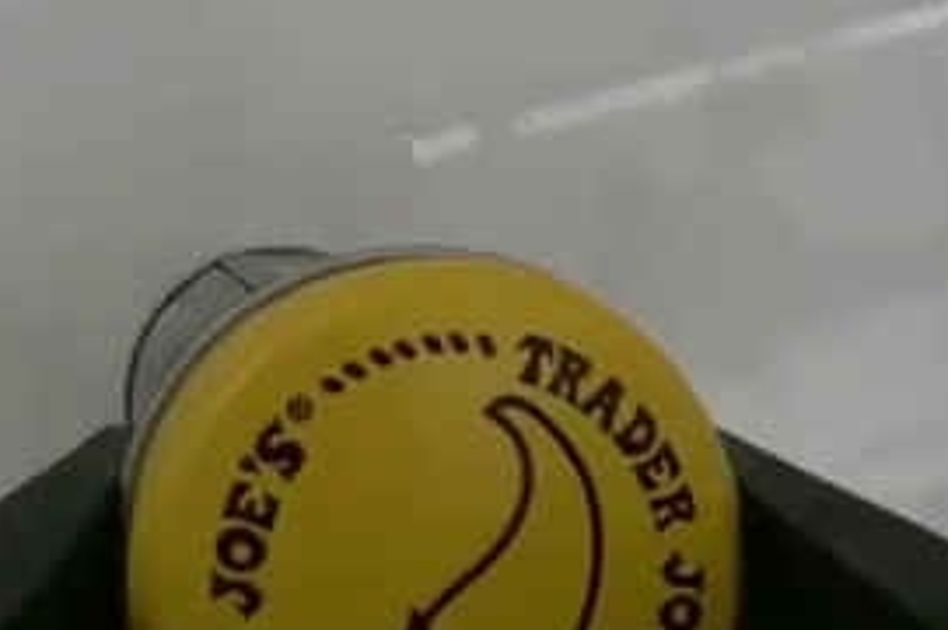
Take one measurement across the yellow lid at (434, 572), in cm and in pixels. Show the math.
Physical span ~ 4.7 cm
Opposite edges: (124, 572), (739, 572)
Span in pixels = 739 - 124 = 615 px
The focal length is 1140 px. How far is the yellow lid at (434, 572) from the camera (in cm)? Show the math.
Depth = focal length * physical span / span in pixels = 1140 * 4.7 / 615 = 8.7 cm
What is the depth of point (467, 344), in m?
0.083
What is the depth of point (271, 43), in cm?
25.0
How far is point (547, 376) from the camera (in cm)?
8.4
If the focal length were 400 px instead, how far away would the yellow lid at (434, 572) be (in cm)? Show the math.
Depth = focal length * physical span / span in pixels = 400 * 4.7 / 615 = 3.1 cm
